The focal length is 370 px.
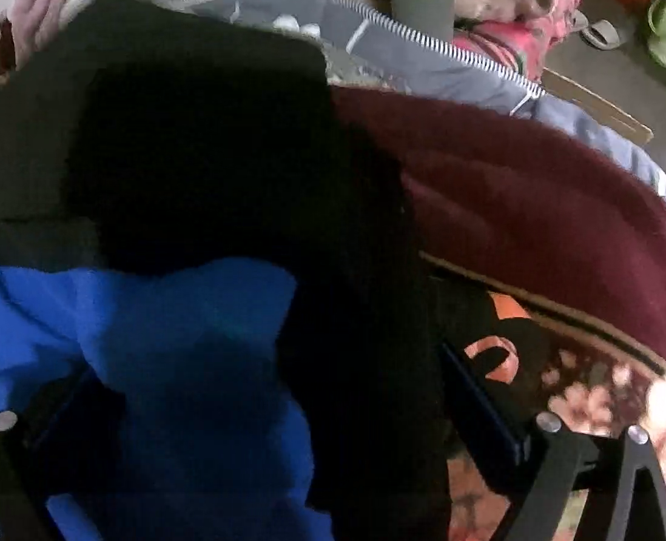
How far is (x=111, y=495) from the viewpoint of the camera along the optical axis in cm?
7.2

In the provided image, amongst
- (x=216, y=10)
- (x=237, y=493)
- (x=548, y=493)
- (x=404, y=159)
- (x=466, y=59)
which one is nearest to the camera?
(x=548, y=493)

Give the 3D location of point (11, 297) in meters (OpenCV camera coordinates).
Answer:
(-0.109, 0.012, 0.093)

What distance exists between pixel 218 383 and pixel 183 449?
0.02 meters

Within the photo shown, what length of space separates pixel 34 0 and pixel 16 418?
74.2 cm

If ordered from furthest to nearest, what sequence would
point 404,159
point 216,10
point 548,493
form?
point 216,10 > point 404,159 > point 548,493

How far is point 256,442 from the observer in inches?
3.31

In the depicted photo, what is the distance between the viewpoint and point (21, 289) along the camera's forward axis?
0.303 feet

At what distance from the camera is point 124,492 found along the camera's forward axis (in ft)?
0.24

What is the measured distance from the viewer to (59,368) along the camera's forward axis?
0.09 m

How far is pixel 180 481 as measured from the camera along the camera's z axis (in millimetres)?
77

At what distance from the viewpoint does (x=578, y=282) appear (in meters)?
0.15

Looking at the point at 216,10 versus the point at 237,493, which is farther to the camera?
the point at 216,10

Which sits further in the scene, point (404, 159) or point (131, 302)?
point (404, 159)

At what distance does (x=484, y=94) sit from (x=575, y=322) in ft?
0.64

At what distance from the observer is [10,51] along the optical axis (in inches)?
16.40

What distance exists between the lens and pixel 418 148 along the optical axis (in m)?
0.21

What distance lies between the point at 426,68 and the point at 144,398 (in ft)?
0.97

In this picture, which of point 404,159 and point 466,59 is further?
point 466,59

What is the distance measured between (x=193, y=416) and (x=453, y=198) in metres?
0.17

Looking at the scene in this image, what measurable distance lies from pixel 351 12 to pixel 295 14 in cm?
6.2

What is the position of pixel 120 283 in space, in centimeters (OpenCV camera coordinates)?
(-5.7, 0.4, 8.8)

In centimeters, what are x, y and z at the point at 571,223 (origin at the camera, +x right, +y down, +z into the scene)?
(12.1, -2.1, 15.9)
